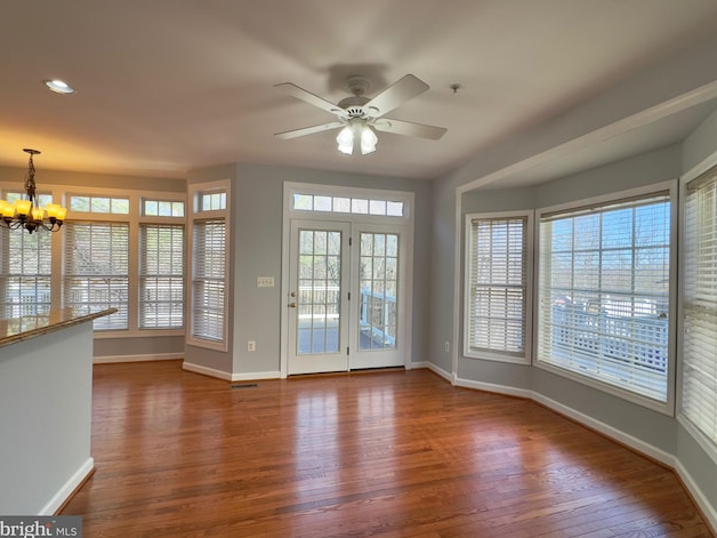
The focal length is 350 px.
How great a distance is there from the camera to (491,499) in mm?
2087

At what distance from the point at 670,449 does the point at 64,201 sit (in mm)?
6823

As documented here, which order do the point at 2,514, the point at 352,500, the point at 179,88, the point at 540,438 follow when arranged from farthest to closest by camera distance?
the point at 540,438
the point at 179,88
the point at 352,500
the point at 2,514

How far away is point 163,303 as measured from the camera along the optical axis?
510cm

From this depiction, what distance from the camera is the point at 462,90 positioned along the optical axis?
94.8 inches

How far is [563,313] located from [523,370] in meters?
0.77

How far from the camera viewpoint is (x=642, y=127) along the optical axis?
2190mm

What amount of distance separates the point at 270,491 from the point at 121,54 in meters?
2.70

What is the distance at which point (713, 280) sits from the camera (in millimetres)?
2060

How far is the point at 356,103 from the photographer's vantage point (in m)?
2.14

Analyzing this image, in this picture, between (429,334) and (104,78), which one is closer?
(104,78)

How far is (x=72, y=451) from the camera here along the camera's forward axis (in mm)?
2061

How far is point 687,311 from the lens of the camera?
7.63 feet

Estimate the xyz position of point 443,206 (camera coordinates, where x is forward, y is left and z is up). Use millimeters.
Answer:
(4547, -1091, 806)

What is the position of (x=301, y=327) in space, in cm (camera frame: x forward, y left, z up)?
(440, 70, -72)

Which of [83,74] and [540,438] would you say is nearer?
[83,74]

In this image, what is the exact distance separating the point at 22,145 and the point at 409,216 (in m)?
4.34

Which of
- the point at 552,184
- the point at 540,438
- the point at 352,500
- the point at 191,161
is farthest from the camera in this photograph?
the point at 191,161

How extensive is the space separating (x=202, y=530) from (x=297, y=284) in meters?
2.81

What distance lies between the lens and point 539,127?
2.96 m

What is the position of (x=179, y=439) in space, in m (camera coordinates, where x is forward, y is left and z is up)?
(2.75, 1.39, -1.33)

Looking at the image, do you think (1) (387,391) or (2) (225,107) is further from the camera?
(1) (387,391)

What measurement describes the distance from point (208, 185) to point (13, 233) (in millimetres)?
2662
